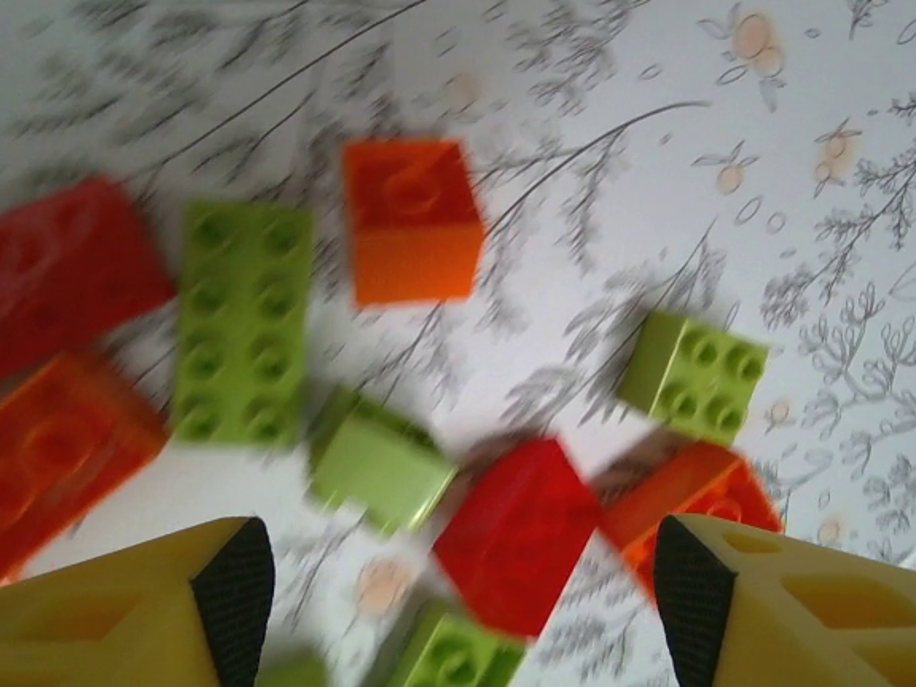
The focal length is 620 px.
Q: If the orange lego at (416,220) were nudged slightly to the left from the camera's view, would the orange lego at (416,220) and the red lego at (34,281) end up closer together or further apart?
A: closer together
Q: Looking through the back of a transparency of this image, is the green brick at (246,278) on the left or right of the red lego at (34,281)?
A: left
Q: A bar sliding in from the left side of the image would reach which one last, the orange lego at (416,220) or the green brick at (246,278)?
A: the orange lego
